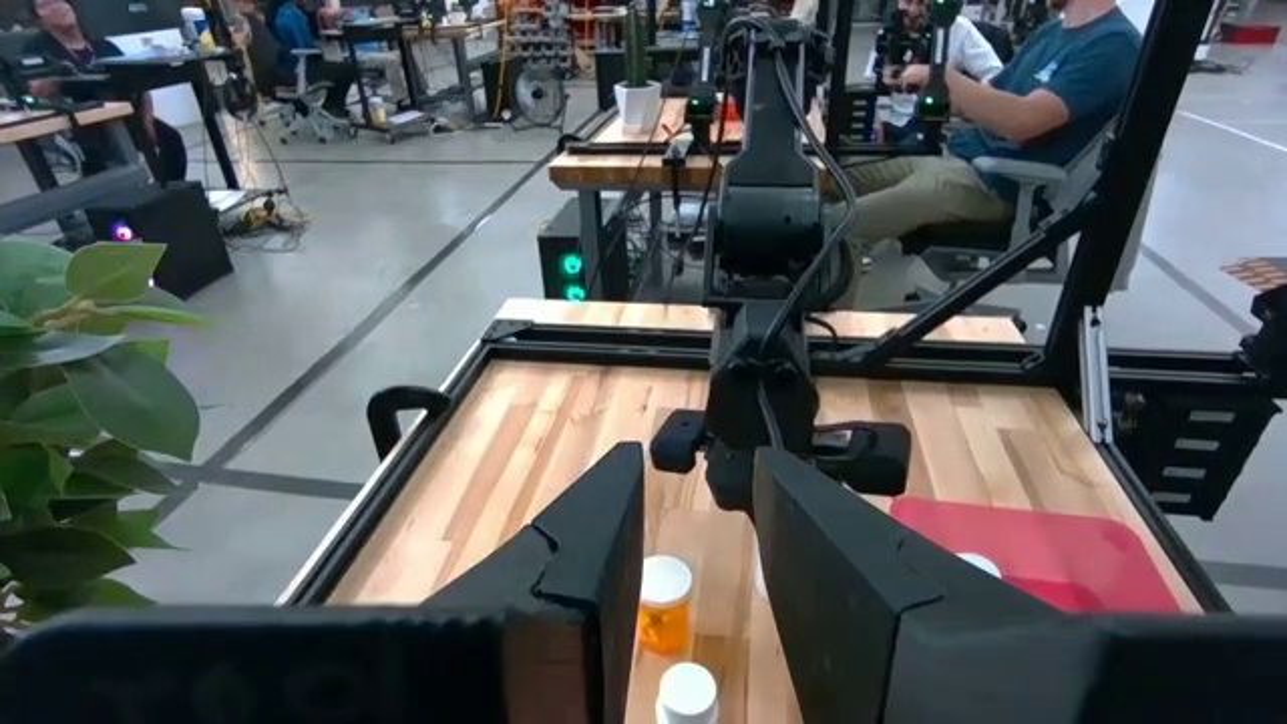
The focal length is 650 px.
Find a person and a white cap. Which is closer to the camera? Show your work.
Person: at (1028, 101), depth ~ 177.4 cm
White cap: at (684, 692), depth ~ 40.5 cm
Comparison: 40.5 < 177.4
Closer to the camera: white cap
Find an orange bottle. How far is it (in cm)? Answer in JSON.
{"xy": [666, 602], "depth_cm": 47.2}
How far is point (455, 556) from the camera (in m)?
0.601
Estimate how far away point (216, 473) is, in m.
2.089
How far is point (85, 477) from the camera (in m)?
0.197
